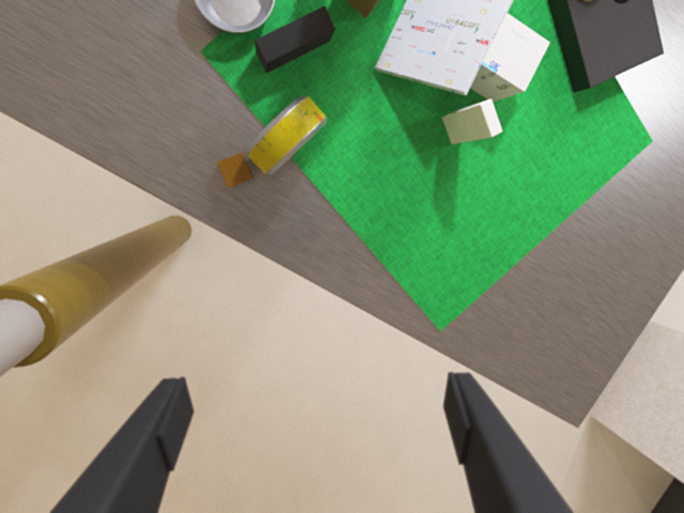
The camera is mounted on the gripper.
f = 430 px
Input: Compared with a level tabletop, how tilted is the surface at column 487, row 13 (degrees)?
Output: 41
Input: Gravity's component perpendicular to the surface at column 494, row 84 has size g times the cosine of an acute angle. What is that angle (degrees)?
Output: 90
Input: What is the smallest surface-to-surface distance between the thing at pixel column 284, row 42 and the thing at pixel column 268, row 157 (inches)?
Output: 1.7
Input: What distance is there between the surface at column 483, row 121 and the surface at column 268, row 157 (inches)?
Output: 8.4
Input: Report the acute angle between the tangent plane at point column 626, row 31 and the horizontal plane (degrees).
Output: 0
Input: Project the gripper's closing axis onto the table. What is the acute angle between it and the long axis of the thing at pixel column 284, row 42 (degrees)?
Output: 26
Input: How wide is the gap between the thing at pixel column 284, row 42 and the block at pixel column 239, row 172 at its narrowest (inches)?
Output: 3.5
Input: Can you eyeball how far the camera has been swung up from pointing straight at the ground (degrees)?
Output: 15
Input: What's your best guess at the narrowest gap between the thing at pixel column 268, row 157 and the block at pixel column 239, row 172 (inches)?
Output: 0.3
